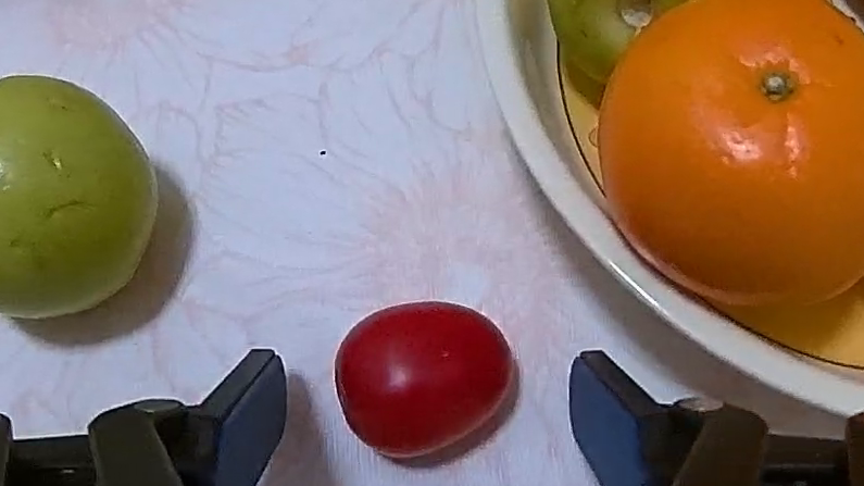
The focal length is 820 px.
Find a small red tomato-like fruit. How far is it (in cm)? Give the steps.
Position in the image: (423, 394)
Edge pixels: (340, 406), (511, 349)
Size in pixels = √((511 - 340)² + (406 - 349)²) = 180 px
Actual size ≈ 3.5 cm
Depth = focal length × actual size / size in pixels = 820 × 3.5 / 180 = 15.9 cm
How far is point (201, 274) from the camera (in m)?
0.186
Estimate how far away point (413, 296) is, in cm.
18.0
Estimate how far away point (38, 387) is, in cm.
17.3
